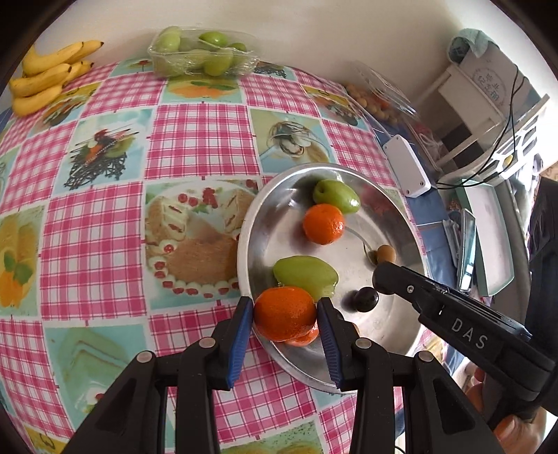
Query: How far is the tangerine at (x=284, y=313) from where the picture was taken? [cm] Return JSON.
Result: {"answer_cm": 11.2}
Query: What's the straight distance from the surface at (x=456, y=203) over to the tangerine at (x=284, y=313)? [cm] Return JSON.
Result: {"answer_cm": 55.4}
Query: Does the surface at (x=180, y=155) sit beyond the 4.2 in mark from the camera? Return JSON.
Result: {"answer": true}
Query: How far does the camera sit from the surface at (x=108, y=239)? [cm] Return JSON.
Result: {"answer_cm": 14.3}
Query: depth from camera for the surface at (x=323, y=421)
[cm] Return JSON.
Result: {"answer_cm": 15.7}
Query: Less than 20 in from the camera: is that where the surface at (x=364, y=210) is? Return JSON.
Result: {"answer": true}
